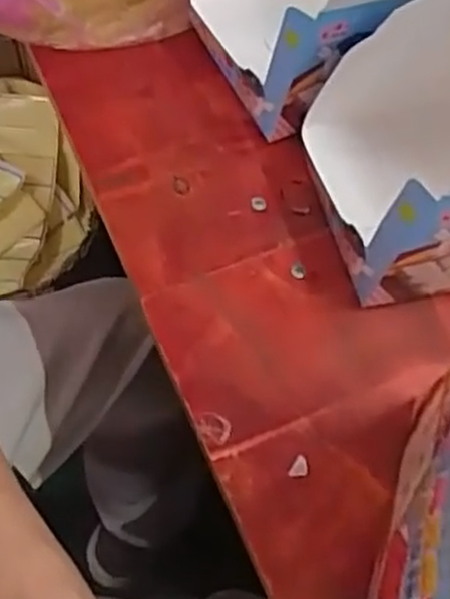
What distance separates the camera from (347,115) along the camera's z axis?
565 millimetres

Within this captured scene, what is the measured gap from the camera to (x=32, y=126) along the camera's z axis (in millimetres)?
1044

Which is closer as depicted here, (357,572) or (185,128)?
(357,572)

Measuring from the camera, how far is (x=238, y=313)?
513 millimetres

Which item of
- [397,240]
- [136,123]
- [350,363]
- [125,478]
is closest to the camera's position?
[397,240]

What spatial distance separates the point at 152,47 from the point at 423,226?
0.954 ft

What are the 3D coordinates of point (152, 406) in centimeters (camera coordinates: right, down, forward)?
(-6.9, 9.9, 71.6)

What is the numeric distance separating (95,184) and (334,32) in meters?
0.193

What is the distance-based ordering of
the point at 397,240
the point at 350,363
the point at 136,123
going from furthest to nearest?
the point at 136,123, the point at 350,363, the point at 397,240

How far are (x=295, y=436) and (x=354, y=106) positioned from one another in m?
0.239

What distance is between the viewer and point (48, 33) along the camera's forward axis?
0.584 m

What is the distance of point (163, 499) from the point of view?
2.942ft

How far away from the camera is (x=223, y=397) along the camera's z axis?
0.486 metres

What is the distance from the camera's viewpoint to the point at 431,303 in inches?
21.01

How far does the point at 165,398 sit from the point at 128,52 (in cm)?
30.6

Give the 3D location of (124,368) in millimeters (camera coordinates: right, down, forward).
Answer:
(-89, 60, 674)

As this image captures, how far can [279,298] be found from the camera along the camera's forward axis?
0.522 metres

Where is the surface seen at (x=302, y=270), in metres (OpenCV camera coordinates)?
(0.051, -0.020, 0.531)

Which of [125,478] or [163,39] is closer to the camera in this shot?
[163,39]

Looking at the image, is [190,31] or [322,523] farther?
[190,31]

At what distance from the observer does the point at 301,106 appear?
0.537m

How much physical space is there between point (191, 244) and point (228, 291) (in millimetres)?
43
